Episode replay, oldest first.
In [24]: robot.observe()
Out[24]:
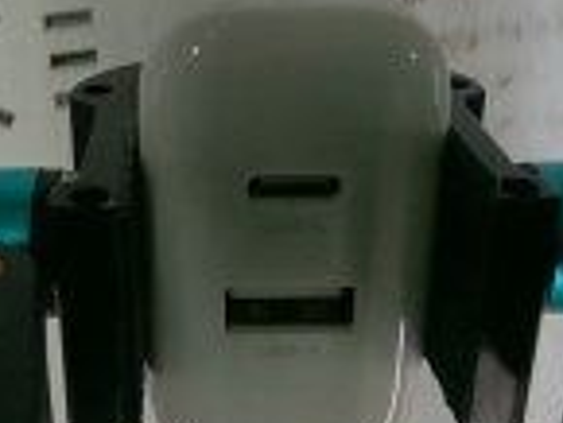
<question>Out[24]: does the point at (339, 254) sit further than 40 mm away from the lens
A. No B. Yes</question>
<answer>B</answer>
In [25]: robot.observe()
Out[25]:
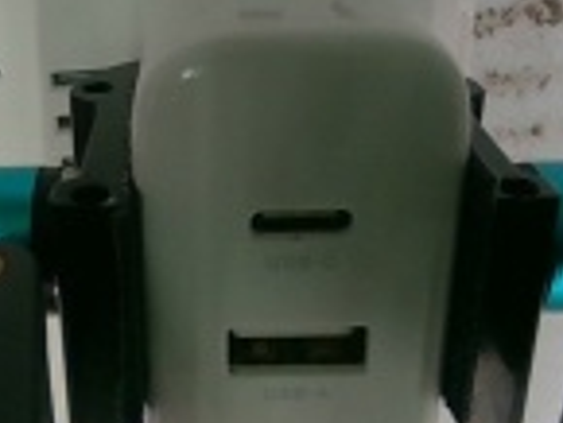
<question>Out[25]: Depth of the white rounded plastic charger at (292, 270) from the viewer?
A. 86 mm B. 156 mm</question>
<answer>A</answer>
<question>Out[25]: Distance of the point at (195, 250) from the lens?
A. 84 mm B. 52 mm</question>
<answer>A</answer>
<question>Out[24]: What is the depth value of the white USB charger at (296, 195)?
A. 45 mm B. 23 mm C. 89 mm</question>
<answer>C</answer>
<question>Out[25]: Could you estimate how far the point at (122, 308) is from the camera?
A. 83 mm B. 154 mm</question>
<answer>A</answer>
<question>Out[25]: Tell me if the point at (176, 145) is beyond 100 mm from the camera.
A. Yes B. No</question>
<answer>B</answer>
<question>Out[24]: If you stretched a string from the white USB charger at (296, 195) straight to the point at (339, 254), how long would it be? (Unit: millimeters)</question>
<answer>8 mm</answer>
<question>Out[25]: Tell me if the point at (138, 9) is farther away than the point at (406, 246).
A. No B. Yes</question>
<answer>B</answer>
